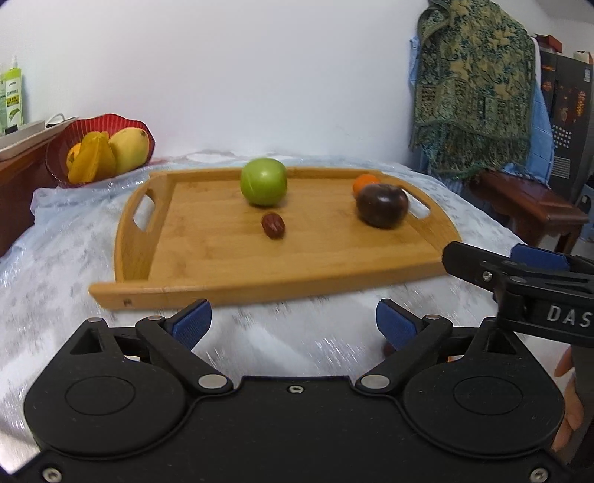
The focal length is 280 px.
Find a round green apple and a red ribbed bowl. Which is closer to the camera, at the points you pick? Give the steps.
Round green apple: pixel (263, 183), depth ≈ 31.1 cm
Red ribbed bowl: pixel (110, 123), depth ≈ 45.9 cm
Depths: 31.1 < 45.9
Answer: round green apple
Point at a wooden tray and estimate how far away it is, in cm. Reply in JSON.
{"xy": [205, 245], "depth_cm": 26.3}
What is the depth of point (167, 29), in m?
0.475
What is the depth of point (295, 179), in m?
0.432
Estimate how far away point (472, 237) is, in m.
0.352
